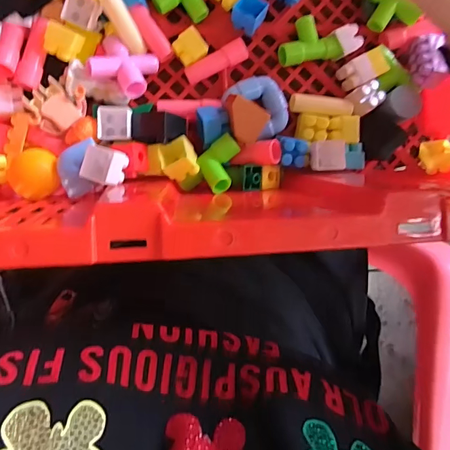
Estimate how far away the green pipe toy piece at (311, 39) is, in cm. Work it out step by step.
Edges: (277, 50), (342, 49)
Real span ≈ 5.8 cm
Span in pixels = √((342 − 277)² + (50 − 49)²) = 65 px
Focal length ≈ 420 px
Depth = focal length × real span / span in pixels = 420 × 5.8 / 65 = 37.5 cm
